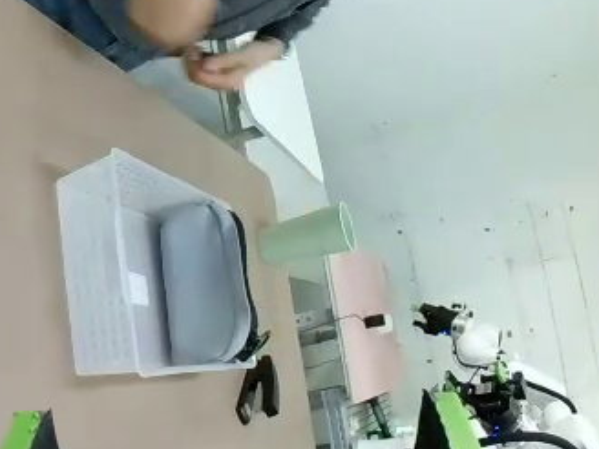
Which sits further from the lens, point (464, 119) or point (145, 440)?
I'd go with point (464, 119).
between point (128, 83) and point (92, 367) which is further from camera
Probably point (128, 83).
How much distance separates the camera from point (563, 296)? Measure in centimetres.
324.3 cm.
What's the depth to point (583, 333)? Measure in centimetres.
The depth is 317.5 cm.
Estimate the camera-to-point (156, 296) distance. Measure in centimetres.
I'd estimate 74.8 cm.
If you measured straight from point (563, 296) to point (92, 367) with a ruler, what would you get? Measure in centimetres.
~310.7 cm
